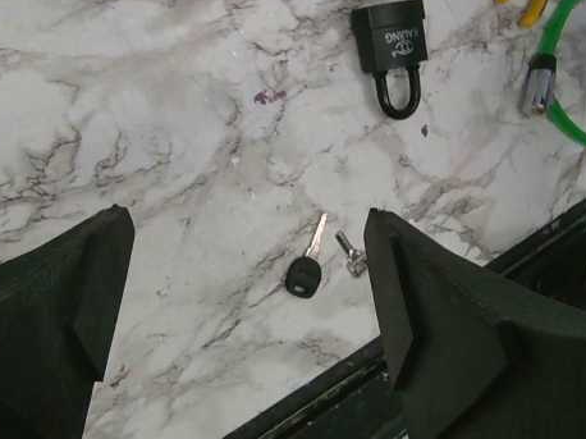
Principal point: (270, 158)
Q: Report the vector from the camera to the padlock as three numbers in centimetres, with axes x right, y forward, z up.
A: (8.6, 36.2, 9.3)
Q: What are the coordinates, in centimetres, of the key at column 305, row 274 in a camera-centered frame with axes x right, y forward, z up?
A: (2.5, 35.9, -8.3)
